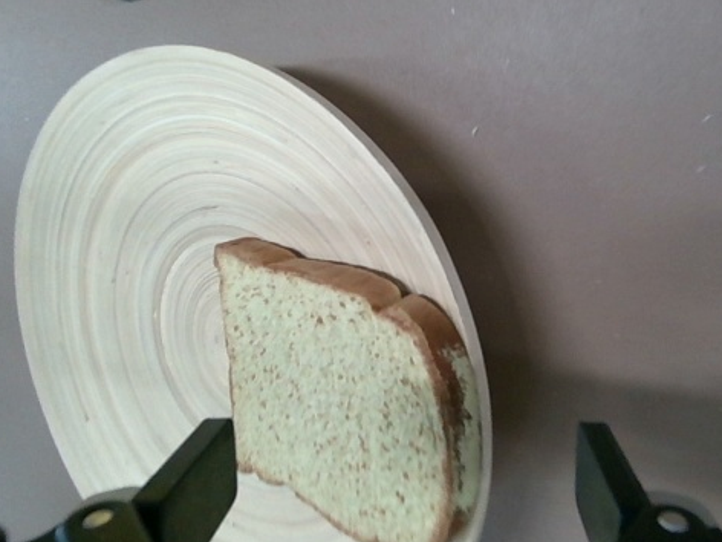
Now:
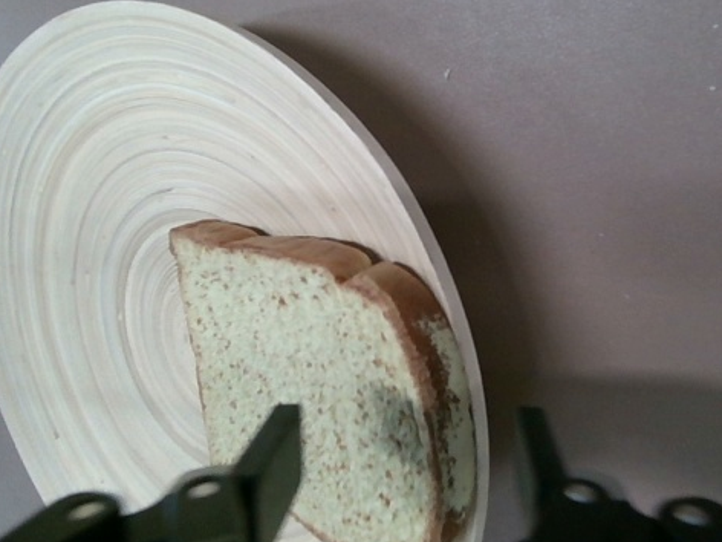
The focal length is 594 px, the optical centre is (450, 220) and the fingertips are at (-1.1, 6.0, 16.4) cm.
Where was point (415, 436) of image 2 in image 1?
[433, 445]
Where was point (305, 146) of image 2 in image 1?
[348, 187]
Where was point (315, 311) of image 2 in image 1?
[351, 332]
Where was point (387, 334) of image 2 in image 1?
[416, 359]
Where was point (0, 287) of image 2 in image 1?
[45, 280]
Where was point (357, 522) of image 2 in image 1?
[372, 515]
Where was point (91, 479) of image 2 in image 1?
[116, 461]
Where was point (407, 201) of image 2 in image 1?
[437, 245]
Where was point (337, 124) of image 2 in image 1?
[380, 175]
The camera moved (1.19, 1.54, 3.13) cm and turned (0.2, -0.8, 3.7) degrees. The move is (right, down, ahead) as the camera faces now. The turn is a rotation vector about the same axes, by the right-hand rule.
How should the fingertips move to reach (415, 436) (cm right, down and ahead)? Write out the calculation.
Same point in image 1: (433, 445)
Lens distortion: small
Corrected for the turn = (433, 445) rotated by (-0.2, 0.8, -3.7) degrees = (456, 448)
Shift in x = 456 − 415 = 41 px
Pixels from centre = 456 − 450 = 6 px
Depth = (focal length × move right − pixels from centre × move ahead) / shift = (594 × 1.19 − 6 × 3.13) / 41 = (706.86 − 18.78) / 41 = 688.08 / 41 = 16.8 cm
Right of the camera = (x − centre x) × depth / focal length = (415 − 450) × 16.8 / 594 = -1.0 cm
Down from the camera = (y − centre y) × depth / focal length = (436 − 220) × 16.8 / 594 = 6.1 cm
Offset = (right, down, depth) − fingertips = (-1.0, 6.1, 16.8) − (-1.1, 6.0, 16.4) = (0.1, 0.1, 0.4) cm
Would closing now pinch that exact spot? yes
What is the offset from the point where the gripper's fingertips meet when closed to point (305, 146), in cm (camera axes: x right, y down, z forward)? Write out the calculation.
Same point in image 1: (348, 187)
Lens distortion: small
Corrected for the turn = (348, 187) rotated by (-0.2, 0.8, -3.7) degrees = (355, 196)
Shift in x = 355 − 305 = 50 px
Pixels from centre = 355 − 450 = -95 px
Depth = (focal length × move right − pixels from centre × move ahead) / shift = (594 × 1.19 − (-95) × 3.13) / 50 = (706.86 − (-297.35)) / 50 = 1004.21 / 50 = 20.1 cm
Right of the camera = (x − centre x) × depth / focal length = (305 − 450) × 20.1 / 594 = -4.9 cm
Down from the camera = (y − centre y) × depth / focal length = (146 − 220) × 20.1 / 594 = -2.5 cm
Offset = (right, down, depth) − fingertips = (-4.9, -2.5, 20.1) − (-1.1, 6.0, 16.4) = (-3.8, -8.5, 3.7) cm
Would closing now pinch that exact spot? no
